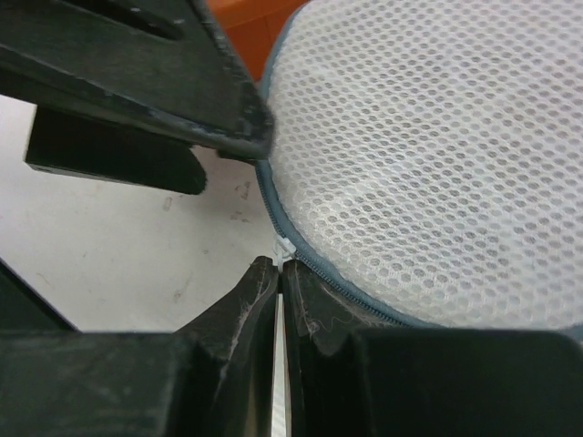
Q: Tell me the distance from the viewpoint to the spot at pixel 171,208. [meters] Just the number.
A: 0.296
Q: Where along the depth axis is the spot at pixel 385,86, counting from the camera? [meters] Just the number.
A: 0.147
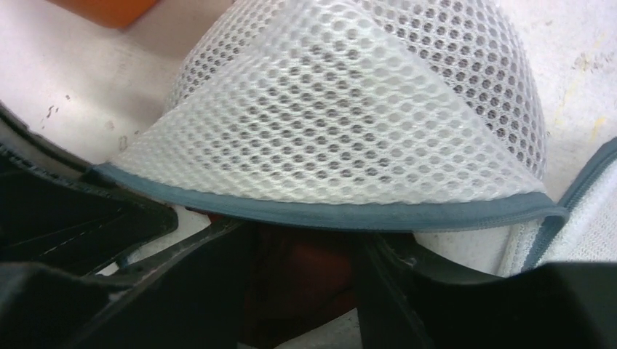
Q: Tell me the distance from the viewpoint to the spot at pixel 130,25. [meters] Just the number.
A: 0.214
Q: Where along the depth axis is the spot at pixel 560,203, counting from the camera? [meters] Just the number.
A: 0.165
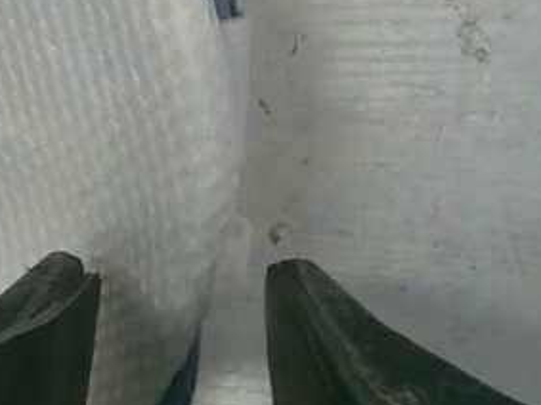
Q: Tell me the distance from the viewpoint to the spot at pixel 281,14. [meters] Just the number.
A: 0.204
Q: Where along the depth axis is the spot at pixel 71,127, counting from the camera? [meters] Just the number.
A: 0.143
